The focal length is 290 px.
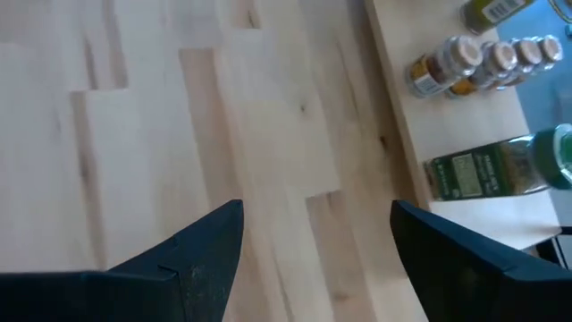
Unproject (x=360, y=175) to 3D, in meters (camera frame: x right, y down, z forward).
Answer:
(0.074, 0.015, 0.309)

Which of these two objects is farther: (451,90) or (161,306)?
(451,90)

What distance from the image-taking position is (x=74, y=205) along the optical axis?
0.691 feet

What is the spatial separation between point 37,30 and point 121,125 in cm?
9.6

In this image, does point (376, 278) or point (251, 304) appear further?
point (376, 278)

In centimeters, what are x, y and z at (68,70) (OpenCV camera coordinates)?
(-17.7, -7.3, 22.7)

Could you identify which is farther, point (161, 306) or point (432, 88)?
point (432, 88)

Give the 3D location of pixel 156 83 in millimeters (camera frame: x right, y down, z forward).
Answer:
(-117, -68, 250)

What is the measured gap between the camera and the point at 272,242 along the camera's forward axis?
260 mm

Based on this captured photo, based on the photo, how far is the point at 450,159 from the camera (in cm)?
25.7

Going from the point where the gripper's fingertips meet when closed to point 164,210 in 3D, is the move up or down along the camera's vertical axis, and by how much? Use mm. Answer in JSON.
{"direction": "down", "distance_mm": 21}

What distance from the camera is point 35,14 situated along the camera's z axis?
0.23 m

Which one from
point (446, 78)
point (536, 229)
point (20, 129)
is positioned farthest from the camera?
point (536, 229)

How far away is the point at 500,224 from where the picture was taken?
30.9 centimetres

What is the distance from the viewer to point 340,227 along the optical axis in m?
0.29

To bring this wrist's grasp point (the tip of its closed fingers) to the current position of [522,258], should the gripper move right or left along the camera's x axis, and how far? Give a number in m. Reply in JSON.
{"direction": "right", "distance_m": 0.040}

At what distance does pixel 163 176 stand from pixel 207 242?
0.608 feet

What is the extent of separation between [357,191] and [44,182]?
0.878 feet

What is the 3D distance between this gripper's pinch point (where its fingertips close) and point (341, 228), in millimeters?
190

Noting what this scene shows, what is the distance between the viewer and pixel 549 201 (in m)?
0.34

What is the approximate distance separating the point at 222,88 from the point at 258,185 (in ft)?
0.32

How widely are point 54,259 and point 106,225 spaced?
37 millimetres

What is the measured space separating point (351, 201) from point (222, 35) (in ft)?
0.69

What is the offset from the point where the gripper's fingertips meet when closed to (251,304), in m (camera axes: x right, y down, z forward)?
(-0.044, 0.102, 0.133)

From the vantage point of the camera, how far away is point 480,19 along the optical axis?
0.35m

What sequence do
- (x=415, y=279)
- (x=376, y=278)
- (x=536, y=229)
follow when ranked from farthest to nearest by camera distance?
(x=536, y=229), (x=376, y=278), (x=415, y=279)

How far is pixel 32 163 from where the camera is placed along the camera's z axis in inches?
8.13
